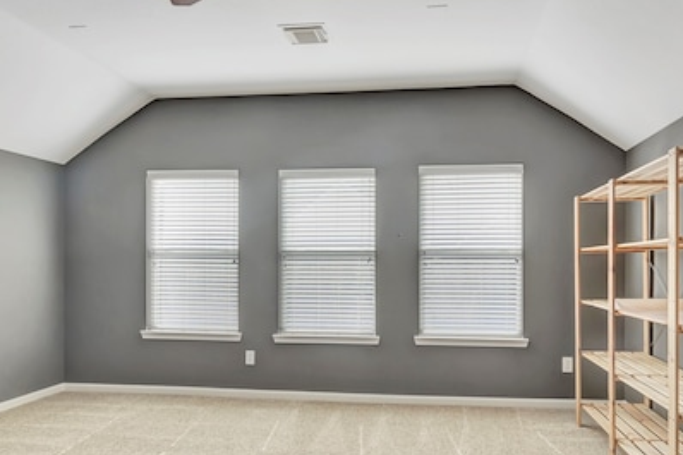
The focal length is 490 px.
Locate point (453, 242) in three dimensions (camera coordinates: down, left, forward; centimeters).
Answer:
(14, -98, 418)

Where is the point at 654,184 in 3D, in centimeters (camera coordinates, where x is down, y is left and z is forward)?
(-26, -192, 289)

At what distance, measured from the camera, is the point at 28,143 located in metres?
4.51

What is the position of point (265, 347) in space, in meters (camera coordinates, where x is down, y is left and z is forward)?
(1.09, 0.67, 4.45)

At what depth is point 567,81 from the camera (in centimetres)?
357

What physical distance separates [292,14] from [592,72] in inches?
78.3

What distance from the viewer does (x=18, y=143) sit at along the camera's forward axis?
4447 mm

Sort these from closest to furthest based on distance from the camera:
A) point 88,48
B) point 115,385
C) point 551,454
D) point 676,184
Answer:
point 676,184 < point 551,454 < point 88,48 < point 115,385

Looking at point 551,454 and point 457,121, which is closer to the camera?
point 551,454

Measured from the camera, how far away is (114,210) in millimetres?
4881

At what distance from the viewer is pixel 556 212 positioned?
4033mm

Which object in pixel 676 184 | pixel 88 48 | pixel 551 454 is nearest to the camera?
pixel 676 184

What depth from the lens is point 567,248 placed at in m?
4.00

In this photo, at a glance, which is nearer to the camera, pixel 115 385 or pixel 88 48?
pixel 88 48

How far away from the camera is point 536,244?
13.3 ft

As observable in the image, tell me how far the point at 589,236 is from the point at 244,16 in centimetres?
310

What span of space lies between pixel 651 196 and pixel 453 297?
66.6 inches

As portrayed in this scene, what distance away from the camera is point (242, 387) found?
14.7ft

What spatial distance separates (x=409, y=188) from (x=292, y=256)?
1.20m

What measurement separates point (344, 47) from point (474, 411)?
9.79 feet

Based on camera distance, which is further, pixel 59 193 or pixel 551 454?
pixel 59 193

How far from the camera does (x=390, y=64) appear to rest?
12.6ft

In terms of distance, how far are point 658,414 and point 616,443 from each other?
527 mm
